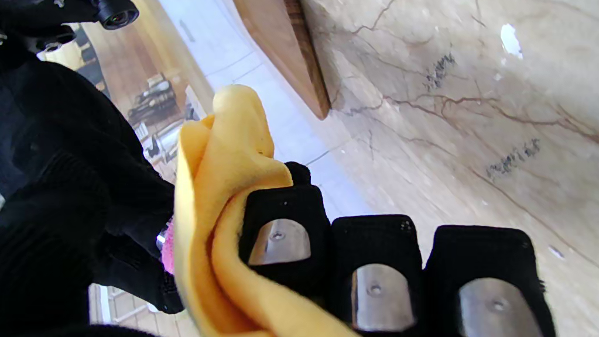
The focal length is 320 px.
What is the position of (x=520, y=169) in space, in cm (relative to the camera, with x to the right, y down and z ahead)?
(9.9, 0.1, 13.8)

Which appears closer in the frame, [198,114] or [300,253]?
[300,253]

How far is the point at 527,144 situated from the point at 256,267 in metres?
0.12

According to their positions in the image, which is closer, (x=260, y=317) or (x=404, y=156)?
(x=260, y=317)

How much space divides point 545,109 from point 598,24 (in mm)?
35

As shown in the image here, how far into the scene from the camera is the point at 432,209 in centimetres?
26.2

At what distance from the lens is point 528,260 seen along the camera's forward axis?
0.280 feet

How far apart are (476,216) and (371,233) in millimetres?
134

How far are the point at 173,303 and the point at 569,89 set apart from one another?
0.17 meters

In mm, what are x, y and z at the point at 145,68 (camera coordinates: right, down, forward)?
(-373, -243, 808)

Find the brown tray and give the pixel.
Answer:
[273,28]

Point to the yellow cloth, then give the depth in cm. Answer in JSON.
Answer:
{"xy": [225, 192], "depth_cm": 11.6}

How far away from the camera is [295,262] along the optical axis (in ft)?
0.30

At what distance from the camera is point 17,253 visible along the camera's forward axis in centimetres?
7.6

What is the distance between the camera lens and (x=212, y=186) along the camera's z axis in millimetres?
115

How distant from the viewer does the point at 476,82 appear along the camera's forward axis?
136 millimetres

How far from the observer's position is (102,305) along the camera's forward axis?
51.7 cm

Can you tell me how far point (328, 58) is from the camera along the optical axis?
0.996ft

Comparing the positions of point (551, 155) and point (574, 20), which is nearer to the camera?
point (574, 20)
